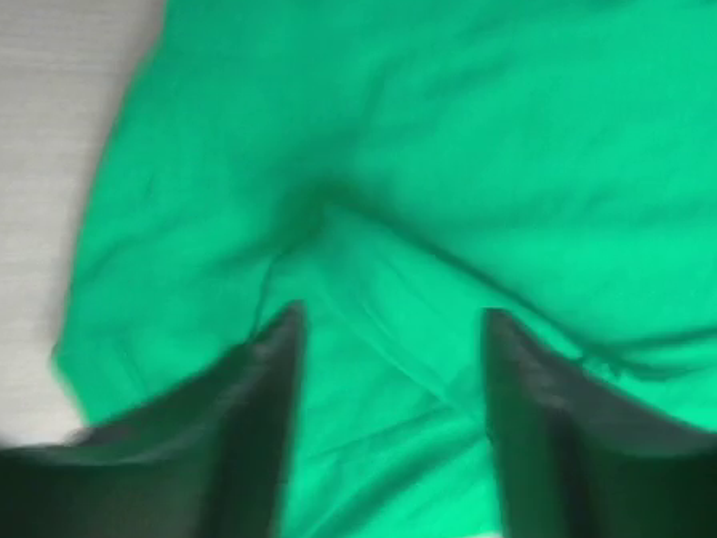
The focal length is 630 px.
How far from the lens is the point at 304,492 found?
0.32 meters

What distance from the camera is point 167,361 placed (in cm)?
26.8

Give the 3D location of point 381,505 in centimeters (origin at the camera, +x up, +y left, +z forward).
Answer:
(-12.1, -1.3, 33.1)

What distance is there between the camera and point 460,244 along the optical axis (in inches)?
10.98

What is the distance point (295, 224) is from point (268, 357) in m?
0.15

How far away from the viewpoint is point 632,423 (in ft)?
0.24

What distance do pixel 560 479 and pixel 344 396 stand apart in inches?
9.04

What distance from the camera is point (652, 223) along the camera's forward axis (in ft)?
0.99

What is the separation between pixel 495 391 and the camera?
0.388ft

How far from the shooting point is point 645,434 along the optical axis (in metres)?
0.07

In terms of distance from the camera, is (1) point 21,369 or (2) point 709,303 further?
(2) point 709,303

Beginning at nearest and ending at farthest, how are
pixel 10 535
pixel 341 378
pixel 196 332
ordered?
1. pixel 10 535
2. pixel 196 332
3. pixel 341 378

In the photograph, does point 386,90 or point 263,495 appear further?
point 386,90

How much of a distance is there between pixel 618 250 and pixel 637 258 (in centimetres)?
1.4

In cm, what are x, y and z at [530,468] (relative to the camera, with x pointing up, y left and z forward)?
(-2.8, -2.5, 8.9)

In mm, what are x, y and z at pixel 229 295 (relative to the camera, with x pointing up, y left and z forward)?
(-10, 52, 261)

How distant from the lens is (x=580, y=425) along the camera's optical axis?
0.07m

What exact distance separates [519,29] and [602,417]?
20.8 centimetres

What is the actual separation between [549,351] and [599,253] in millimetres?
217

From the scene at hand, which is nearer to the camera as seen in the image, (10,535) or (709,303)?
(10,535)

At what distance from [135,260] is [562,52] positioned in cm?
19.2

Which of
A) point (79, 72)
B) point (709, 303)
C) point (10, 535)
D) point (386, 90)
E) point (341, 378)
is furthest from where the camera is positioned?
point (709, 303)

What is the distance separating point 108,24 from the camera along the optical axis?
214mm
